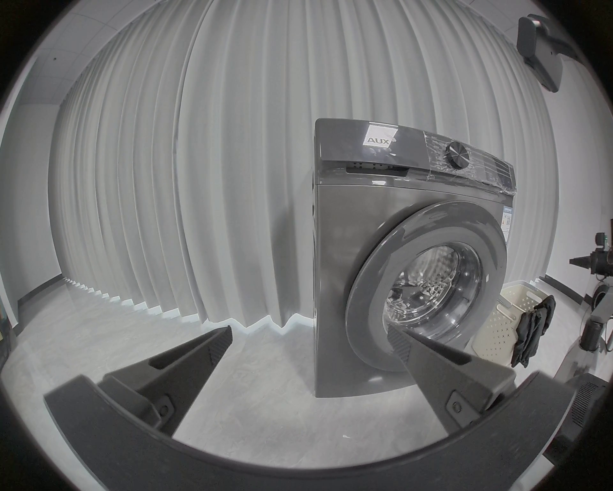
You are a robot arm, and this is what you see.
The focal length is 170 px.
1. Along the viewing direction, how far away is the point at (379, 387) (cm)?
46.6 centimeters.
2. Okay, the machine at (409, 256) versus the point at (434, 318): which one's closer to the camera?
The machine at (409, 256).
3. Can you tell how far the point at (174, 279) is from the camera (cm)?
81.6 centimeters.
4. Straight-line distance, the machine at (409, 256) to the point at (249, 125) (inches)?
30.0 inches.
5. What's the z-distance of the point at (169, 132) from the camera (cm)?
59.7 centimeters.
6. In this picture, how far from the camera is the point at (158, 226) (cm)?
72.1 centimeters.
